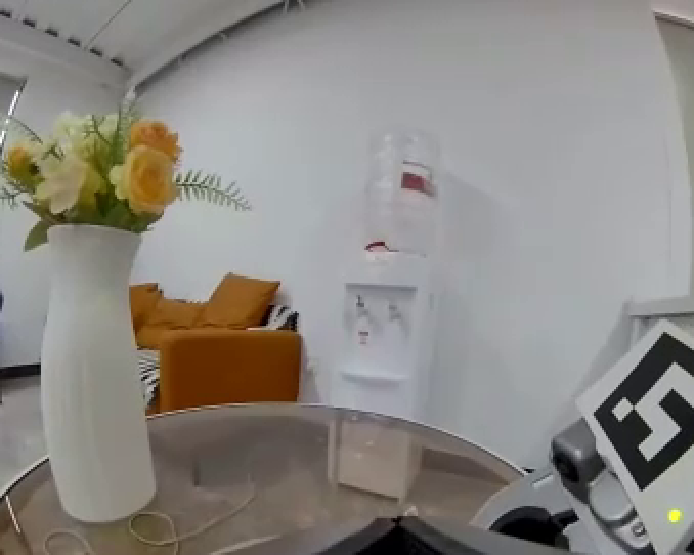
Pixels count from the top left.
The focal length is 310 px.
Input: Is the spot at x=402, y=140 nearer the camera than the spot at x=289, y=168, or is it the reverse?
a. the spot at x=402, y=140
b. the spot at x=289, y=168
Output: a.
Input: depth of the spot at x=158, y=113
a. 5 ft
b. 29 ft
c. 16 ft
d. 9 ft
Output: d.
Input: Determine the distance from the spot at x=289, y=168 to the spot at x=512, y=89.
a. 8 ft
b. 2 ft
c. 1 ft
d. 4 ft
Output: d.
